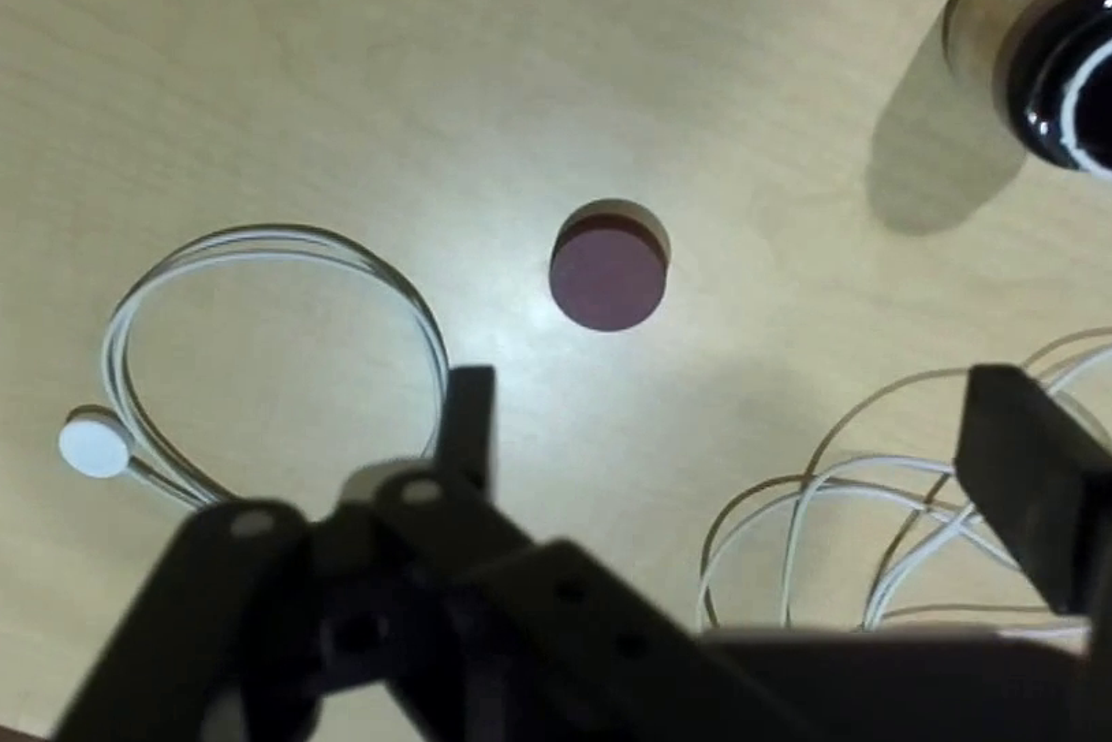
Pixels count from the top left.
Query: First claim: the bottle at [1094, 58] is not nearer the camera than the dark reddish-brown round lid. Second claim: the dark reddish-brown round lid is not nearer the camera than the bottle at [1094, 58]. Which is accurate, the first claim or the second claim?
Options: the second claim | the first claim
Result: the second claim
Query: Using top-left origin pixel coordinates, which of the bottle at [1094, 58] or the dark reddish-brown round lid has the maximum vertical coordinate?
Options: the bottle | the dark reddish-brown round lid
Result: the dark reddish-brown round lid
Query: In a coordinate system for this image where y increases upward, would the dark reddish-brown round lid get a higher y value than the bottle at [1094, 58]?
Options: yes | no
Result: no
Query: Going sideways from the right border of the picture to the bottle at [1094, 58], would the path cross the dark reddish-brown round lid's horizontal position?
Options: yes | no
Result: no
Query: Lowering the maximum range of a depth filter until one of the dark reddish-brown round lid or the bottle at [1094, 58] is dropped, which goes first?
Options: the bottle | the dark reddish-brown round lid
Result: the dark reddish-brown round lid
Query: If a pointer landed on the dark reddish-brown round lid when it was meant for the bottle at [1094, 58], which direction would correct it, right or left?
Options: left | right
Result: right
